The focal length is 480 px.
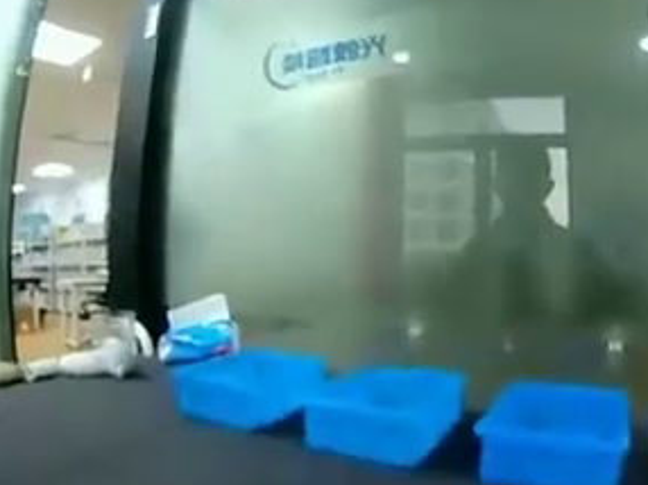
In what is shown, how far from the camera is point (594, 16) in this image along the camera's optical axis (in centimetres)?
54.5

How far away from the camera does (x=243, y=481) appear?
33.9 cm

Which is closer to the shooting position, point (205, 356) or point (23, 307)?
point (205, 356)

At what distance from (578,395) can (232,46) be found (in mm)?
858

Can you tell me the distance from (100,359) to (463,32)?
0.73 meters

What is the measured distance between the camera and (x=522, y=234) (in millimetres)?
599

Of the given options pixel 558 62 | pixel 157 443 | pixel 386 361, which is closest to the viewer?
pixel 157 443

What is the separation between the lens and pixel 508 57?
614mm

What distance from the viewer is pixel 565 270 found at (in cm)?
56.5

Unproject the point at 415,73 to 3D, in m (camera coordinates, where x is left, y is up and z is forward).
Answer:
(-0.134, 0.260, 0.691)

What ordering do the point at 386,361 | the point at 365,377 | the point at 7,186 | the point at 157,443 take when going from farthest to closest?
1. the point at 7,186
2. the point at 386,361
3. the point at 365,377
4. the point at 157,443

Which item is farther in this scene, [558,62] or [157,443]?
[558,62]

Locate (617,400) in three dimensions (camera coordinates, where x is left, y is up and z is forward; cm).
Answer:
(-28.1, -14.5, 38.0)

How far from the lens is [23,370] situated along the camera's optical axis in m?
0.60

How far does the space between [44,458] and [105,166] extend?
1173 millimetres

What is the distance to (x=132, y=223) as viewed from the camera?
0.97 m

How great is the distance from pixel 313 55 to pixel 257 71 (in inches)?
4.96

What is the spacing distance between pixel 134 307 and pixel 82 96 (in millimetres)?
842

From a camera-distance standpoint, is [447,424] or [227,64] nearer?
[447,424]

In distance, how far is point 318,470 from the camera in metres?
0.36

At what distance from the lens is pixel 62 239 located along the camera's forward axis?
1.50 m

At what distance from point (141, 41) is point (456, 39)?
28.88 inches

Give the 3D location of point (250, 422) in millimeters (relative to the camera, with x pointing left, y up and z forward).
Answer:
(77, -180, 457)
